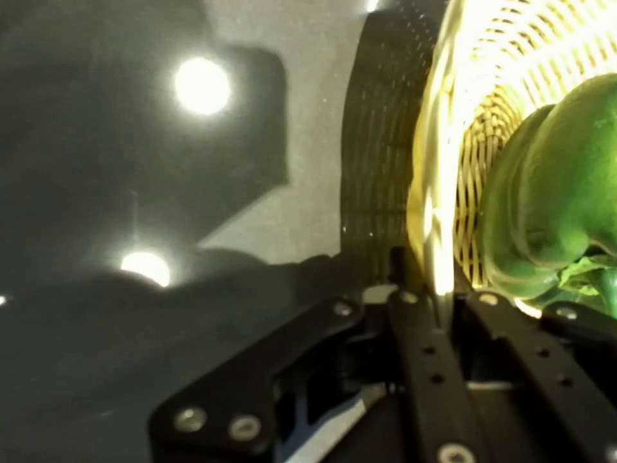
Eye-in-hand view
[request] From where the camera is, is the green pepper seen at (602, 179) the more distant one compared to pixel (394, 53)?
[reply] no
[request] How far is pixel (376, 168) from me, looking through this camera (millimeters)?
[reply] The depth is 189 millimeters.
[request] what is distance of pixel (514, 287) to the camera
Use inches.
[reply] About 6.6 inches from the camera.
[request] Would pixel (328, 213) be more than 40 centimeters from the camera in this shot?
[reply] no
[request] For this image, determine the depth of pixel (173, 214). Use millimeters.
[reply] 148 millimeters.
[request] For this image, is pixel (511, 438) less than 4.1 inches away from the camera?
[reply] yes
